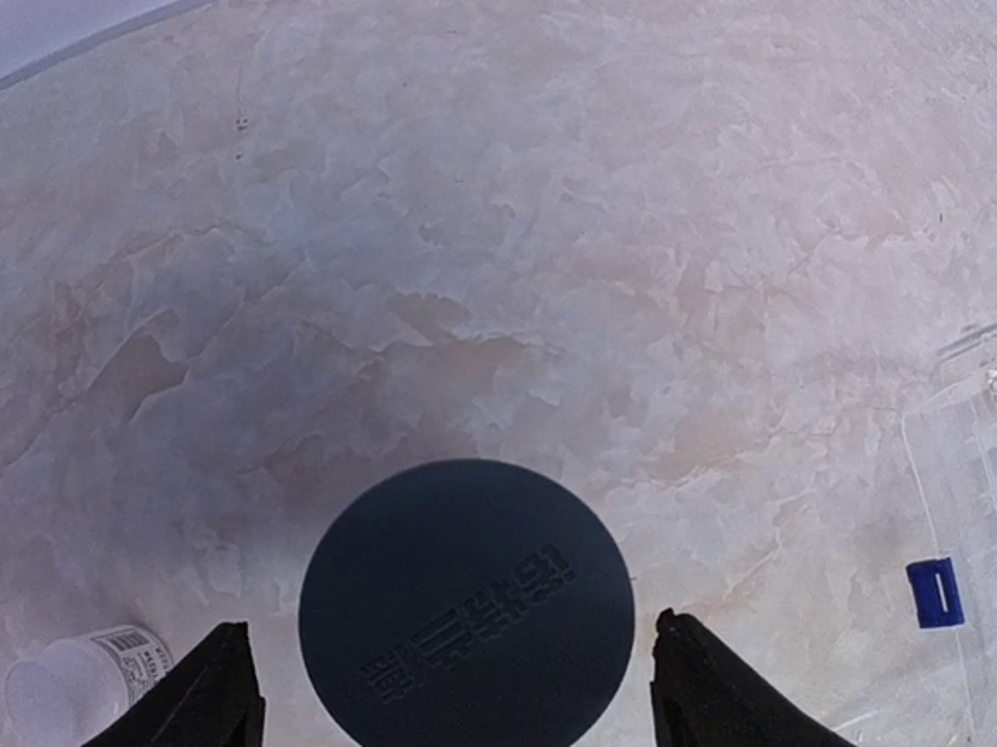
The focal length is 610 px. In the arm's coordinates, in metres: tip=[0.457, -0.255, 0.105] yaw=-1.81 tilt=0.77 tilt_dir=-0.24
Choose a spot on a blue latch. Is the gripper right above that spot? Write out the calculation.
Blue latch: at (930, 575)
Spot straight below the gripper: (455, 652)
Offset right in the picture ≈ 0.158 m
Offset up in the picture ≈ -0.008 m, ignoring height (the point only appears above the landing spot because of the viewpoint)
Picture right, in the arm's axes = (cos(yaw), sin(yaw)) = (cos(-1.81), sin(-1.81)) = (-0.237, -0.972)
Picture up, in the arm's axes = (-sin(yaw), cos(yaw)) = (0.972, -0.237)
Move = offset right · picture right + offset up · picture up = 0.158 · (-0.237, -0.972) + (-0.008) · (0.972, -0.237) = (-0.045, -0.152) m
New position = tip + move = (0.457, -0.255) + (-0.045, -0.152) = (0.412, -0.407) m
Distance to move = √((-0.045)² + (-0.152)²) = 0.159 m
Lined up (within 0.02 m)? 0.159 ≥ 0.02, so no
